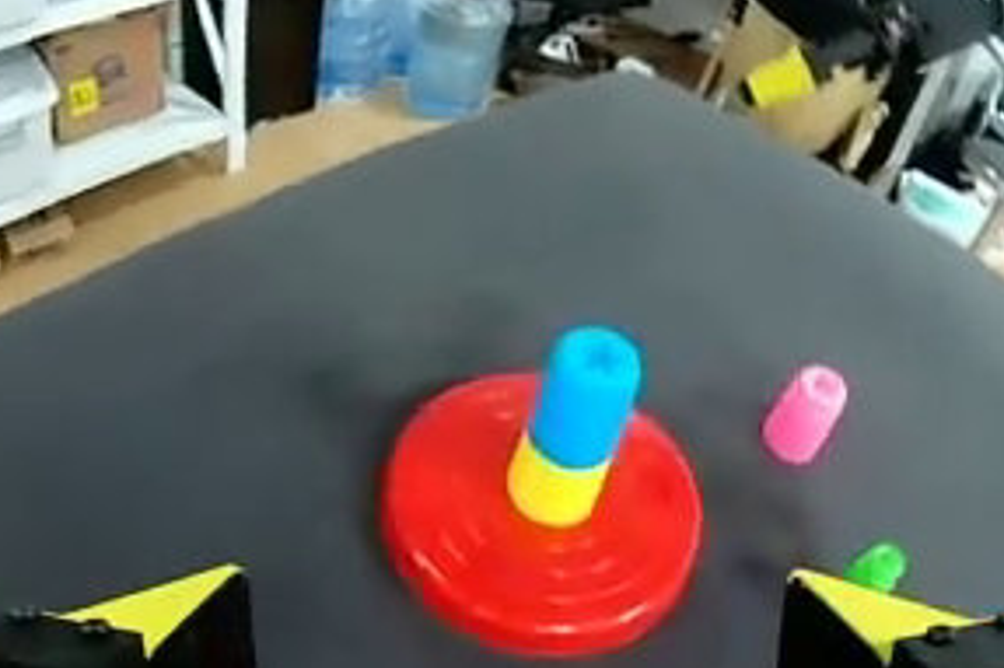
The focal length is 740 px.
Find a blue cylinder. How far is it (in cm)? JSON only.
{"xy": [592, 382], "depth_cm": 30.8}
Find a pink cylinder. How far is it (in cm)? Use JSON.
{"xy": [809, 403], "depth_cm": 43.3}
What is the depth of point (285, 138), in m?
1.970
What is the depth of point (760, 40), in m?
1.723
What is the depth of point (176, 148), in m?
1.610
